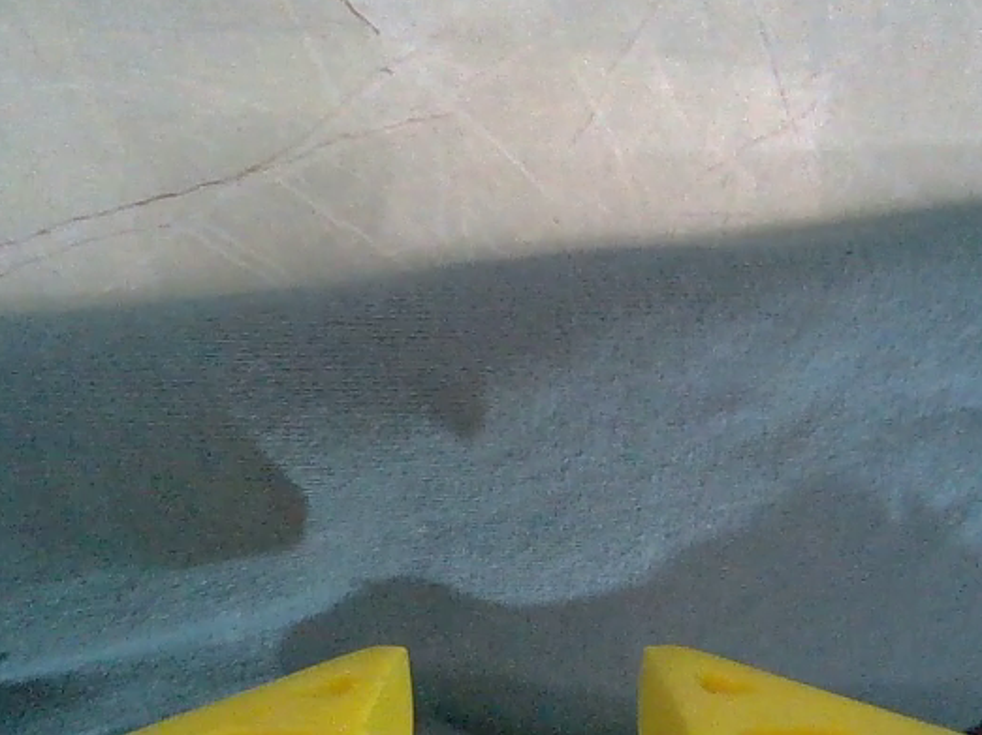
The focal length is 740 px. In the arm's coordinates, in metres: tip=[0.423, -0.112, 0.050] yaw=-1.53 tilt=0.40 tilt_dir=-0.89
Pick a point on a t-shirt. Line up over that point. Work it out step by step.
T-shirt: at (587, 461)
Where the gripper would land: (466, 587)
Offset right in the picture ≈ 0.021 m
Offset up in the picture ≈ 0.019 m
Picture right, in the arm's axes = (cos(yaw), sin(yaw)) = (cos(-1.53), sin(-1.53)) = (0.041, -0.999)
Picture up, in the arm's axes = (-sin(yaw), cos(yaw)) = (0.999, 0.041)
Move = offset right * picture right + offset up * picture up = 0.021 * (0.041, -0.999) + 0.019 * (0.999, 0.041) = (0.020, -0.020) m
New position = tip + move = (0.423, -0.112) + (0.020, -0.020) = (0.443, -0.132) m
Length of the move = sqrt(0.020^2 + (-0.020)^2) = 0.028 m
Already lined up (within 0.02 m)? 0.028 >= 0.02, so no
